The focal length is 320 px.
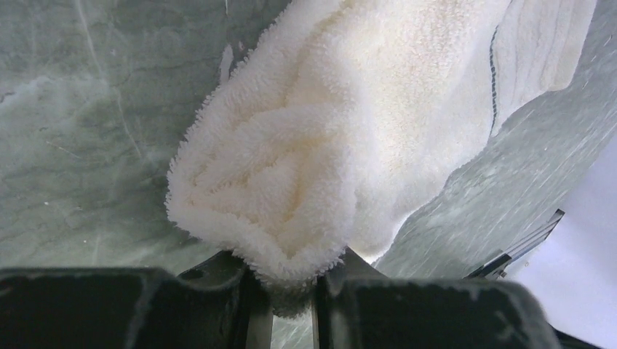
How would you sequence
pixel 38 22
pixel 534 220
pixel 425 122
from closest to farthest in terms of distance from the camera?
pixel 38 22, pixel 425 122, pixel 534 220

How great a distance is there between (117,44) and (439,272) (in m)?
0.374

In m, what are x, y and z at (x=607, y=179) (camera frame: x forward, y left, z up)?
(0.532, -0.513, -0.005)

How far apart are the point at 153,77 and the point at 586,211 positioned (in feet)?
2.438

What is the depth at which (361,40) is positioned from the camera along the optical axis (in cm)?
10.4

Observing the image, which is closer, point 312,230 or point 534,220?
point 312,230

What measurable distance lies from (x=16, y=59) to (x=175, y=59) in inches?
1.41

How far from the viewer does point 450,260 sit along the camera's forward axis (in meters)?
0.358

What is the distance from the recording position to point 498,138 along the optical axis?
245 mm

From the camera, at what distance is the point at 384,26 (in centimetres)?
10.6

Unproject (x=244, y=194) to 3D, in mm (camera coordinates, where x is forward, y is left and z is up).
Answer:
(100, 20, -6)

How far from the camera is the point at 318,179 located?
96 millimetres

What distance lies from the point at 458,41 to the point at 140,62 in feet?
0.351

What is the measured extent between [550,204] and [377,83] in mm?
531

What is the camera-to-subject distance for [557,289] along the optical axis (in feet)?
2.125

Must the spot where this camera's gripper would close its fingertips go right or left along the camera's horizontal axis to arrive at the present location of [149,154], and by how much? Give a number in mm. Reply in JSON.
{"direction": "left", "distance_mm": 46}

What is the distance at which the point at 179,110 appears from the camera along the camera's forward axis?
0.100 m

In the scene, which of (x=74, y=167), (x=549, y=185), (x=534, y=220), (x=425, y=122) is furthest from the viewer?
(x=534, y=220)

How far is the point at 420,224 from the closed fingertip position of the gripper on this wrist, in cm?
14.5

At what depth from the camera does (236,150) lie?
0.101m

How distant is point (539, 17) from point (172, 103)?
0.179 m

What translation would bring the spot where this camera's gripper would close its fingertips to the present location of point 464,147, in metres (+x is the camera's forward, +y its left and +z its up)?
(0.032, -0.097, 0.034)

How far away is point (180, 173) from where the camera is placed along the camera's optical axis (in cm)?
10.7

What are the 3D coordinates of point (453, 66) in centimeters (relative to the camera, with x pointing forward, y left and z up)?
(11.9, -5.6, 4.2)

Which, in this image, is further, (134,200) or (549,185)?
(549,185)

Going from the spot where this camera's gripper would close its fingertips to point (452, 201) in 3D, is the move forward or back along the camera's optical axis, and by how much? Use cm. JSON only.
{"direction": "forward", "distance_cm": 11.5}

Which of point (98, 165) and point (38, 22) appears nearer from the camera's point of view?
point (38, 22)
